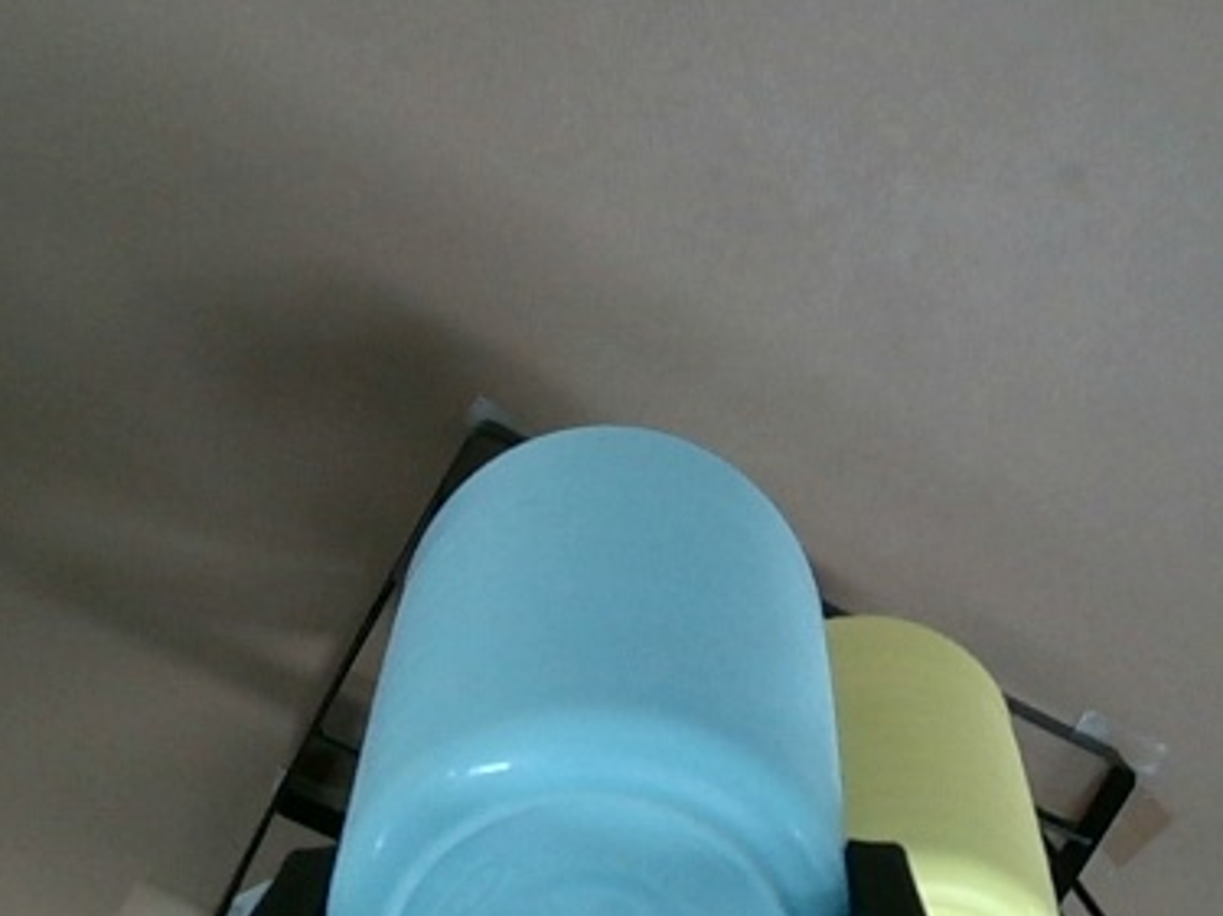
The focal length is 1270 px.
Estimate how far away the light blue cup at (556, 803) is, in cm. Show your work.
Real span ≈ 5.4 cm
Endpoints: (353, 803), (839, 803)
Span in pixels = 839 - 353 = 486 px
Depth = focal length * real span / span in pixels = 1270 * 5.4 / 486 = 14.1 cm
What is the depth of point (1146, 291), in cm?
36.9
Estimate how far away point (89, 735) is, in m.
0.37
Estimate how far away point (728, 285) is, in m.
0.36
